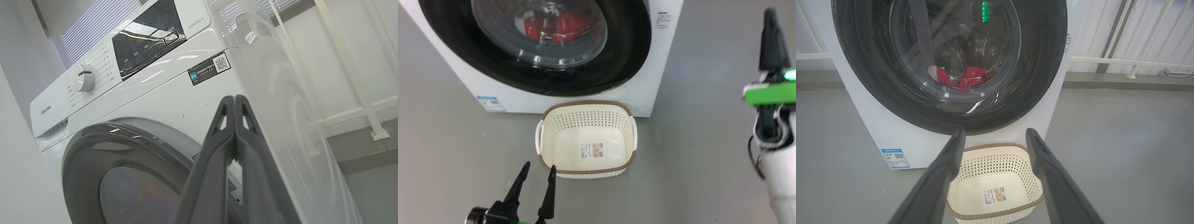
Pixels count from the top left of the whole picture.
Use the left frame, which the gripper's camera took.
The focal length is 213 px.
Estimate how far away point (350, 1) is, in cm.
99.8
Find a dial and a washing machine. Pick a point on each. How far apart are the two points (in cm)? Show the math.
Dial: pixel (85, 77), depth ~ 38.8 cm
Washing machine: pixel (158, 94), depth ~ 33.0 cm
Gap across the image ~ 15.7 cm
Depth gap = 38.8 - 33.0 = 5.8 cm
Straight-line distance = sqrt(gap across the image**2 + depth gap**2) = sqrt(15.7**2 + 5.8**2) = 16.7 cm
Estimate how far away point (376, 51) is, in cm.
99.6
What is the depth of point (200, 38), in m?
0.286
